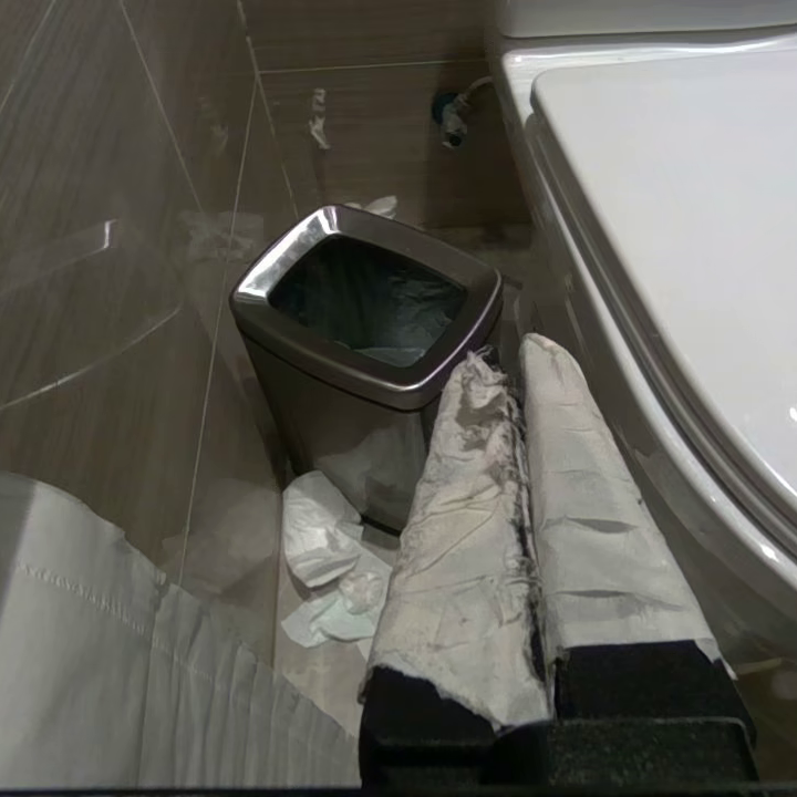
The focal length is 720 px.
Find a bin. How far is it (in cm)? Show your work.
Position in the image: (364, 302)
Opposite edges: (293, 464), (402, 224)
Apparent size = √((402 − 293)² + (464 − 224)²) = 264 px
Physical size ≈ 27.7 cm
Distance from the camera = focal length × physical size ÷ apparent size = 720 × 27.7 ÷ 264 = 75.5 cm
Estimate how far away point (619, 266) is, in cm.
43.8
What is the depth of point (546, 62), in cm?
60.7
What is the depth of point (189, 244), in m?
0.56
